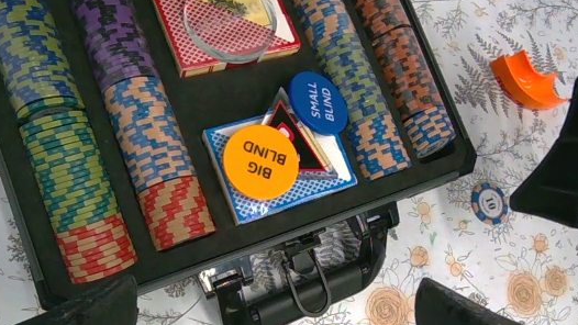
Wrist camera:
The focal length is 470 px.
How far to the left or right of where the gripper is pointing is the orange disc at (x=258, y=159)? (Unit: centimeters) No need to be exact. 1 centimetre left
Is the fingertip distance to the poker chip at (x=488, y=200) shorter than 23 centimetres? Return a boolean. False
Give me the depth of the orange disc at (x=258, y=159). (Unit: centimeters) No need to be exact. 29 centimetres
